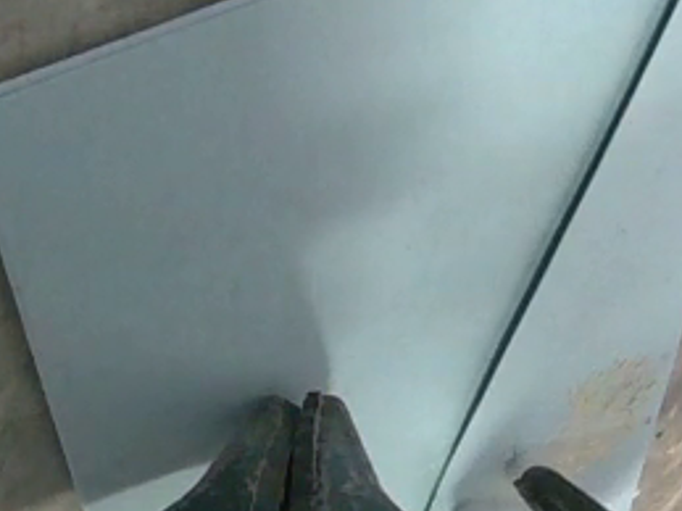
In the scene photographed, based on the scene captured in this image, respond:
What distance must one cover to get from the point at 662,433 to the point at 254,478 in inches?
6.08

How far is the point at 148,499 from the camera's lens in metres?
0.145

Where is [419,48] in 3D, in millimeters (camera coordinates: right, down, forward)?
(8, -22, 122)

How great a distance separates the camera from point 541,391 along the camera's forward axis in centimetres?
18.9

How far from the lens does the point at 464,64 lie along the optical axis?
12.8 cm

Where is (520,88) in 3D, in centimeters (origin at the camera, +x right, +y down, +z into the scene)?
(2.1, -2.0, 13.6)

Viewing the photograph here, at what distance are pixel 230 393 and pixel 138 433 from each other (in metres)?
0.013

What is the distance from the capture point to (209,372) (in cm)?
13.7

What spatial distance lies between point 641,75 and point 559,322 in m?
0.045

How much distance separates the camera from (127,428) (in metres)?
0.134

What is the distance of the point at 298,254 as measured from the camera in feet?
0.433

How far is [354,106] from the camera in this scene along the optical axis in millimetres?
122

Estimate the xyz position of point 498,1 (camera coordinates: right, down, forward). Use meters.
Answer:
(0.017, -0.028, 0.125)

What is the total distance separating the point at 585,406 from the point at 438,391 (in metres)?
0.044

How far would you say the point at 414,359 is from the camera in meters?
0.161

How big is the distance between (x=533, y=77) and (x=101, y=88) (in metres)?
0.057

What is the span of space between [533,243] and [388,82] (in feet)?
0.153

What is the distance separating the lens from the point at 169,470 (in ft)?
0.473
